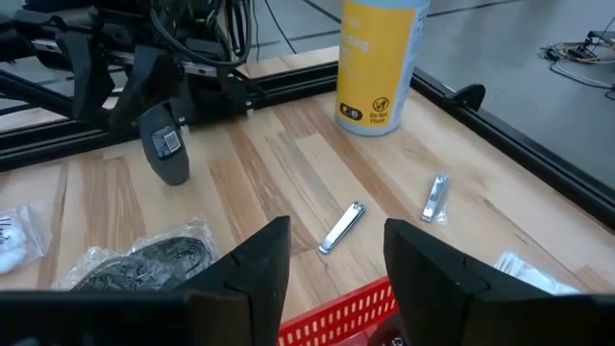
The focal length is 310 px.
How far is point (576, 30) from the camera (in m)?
3.06
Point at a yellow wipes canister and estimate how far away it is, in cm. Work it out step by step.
Position in the image: (382, 59)
Edges: (338, 64), (413, 69)
Span in the image = sqrt((413 - 338)^2 + (69 - 64)^2) = 75 px
Actual span: about 10.2 cm
Distance = focal length * actual span / span in the image = 310 * 10.2 / 75 = 42.2 cm
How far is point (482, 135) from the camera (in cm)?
48.4
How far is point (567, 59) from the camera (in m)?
2.62
